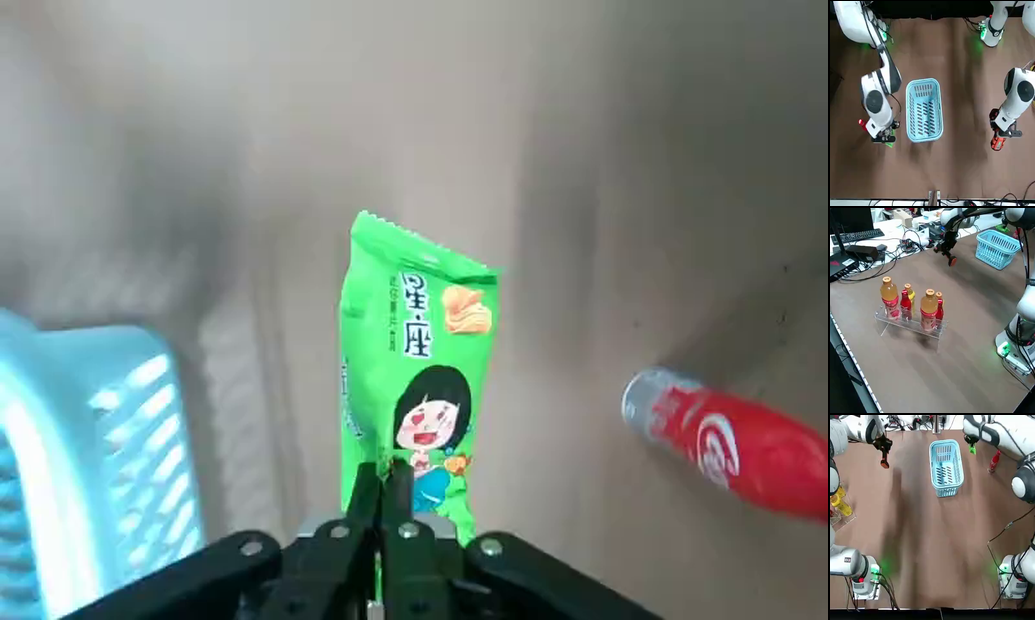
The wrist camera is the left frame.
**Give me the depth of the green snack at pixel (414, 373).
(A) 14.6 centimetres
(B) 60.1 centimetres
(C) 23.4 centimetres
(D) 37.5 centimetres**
A

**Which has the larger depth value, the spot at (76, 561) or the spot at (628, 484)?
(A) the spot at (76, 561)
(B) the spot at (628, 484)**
B

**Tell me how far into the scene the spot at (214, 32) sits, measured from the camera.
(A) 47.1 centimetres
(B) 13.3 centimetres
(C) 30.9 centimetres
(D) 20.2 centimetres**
C

